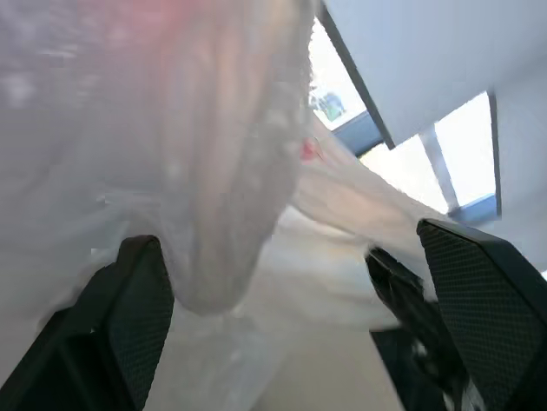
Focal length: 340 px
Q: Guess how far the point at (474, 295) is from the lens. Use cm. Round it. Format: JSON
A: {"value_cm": 8}
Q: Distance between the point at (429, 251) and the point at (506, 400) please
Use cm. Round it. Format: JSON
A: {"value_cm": 4}
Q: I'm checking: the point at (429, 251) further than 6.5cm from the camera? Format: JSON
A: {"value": true}
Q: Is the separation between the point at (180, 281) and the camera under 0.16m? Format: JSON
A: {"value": true}
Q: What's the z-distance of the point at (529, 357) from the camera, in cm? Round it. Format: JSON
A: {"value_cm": 6}
